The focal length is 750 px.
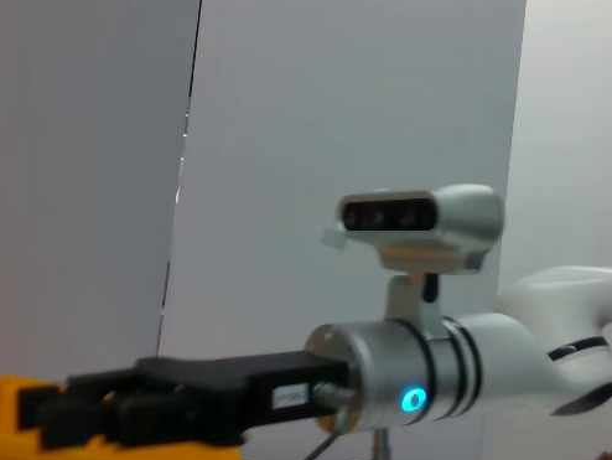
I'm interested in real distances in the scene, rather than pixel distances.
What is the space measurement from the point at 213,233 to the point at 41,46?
1.059ft

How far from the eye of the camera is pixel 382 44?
919mm

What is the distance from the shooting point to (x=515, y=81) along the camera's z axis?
35.87 inches

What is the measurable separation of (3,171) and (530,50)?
1.80 metres

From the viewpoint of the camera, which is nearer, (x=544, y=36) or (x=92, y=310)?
(x=92, y=310)

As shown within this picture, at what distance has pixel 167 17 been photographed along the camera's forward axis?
86.9 cm

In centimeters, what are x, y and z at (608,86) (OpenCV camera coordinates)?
(85.0, -40.4, 210.8)

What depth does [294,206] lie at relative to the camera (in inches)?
36.11

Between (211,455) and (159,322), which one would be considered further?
(159,322)

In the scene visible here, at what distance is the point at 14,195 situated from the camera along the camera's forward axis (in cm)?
65.9

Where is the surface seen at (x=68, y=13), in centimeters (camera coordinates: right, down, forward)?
(-21.8, -20.0, 70.3)

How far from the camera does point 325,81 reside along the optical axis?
922 mm

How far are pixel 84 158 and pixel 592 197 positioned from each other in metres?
1.81

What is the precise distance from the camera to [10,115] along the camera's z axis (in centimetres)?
64.5

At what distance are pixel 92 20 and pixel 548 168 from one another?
5.764ft

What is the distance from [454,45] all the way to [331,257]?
299 mm

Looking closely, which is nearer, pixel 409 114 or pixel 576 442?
pixel 409 114

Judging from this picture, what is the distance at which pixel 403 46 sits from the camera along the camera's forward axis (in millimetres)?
918

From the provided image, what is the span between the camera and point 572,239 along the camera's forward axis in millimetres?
2275

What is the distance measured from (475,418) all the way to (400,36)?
1.527 feet

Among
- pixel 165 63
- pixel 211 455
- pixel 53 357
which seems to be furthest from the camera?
pixel 165 63

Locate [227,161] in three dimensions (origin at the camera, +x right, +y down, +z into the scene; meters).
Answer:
(-0.096, -0.084, 0.926)

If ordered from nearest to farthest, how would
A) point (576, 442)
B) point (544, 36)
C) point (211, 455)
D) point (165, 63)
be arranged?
point (211, 455) < point (165, 63) < point (544, 36) < point (576, 442)
